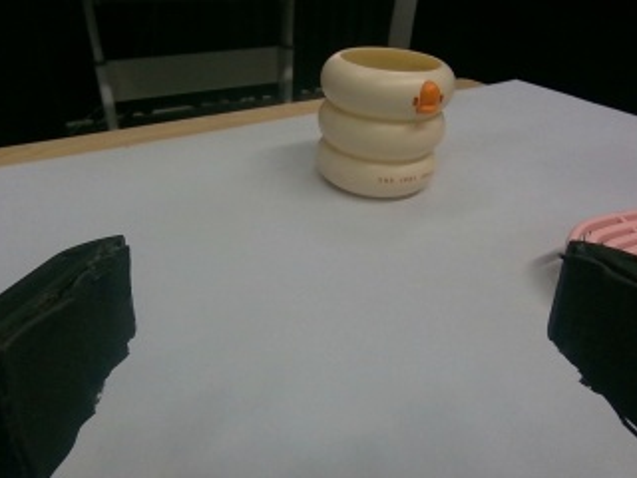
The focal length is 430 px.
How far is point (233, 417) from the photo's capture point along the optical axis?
0.187m

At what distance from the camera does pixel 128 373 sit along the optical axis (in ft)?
0.659

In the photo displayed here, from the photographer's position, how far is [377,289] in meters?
0.264

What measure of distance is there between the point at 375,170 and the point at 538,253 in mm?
130

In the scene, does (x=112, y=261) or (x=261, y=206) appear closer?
(x=112, y=261)

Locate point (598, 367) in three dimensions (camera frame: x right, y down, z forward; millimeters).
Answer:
(50, 23, 79)

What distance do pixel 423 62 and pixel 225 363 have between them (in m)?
0.280

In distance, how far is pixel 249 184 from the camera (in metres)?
0.361

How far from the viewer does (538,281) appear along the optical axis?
281 millimetres

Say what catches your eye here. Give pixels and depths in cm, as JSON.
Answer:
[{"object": "cup", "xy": [387, 120], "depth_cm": 31.4}]

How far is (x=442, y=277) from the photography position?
0.908ft

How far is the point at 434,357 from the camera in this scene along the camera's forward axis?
22.4cm

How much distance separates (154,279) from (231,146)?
20.4 centimetres

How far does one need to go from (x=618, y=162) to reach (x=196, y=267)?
0.432 metres

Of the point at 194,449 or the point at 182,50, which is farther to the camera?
the point at 182,50

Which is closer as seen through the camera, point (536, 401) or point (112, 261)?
point (112, 261)

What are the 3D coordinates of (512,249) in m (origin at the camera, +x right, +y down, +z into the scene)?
(0.136, 0.008, 0.309)

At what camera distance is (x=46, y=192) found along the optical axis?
0.329 metres
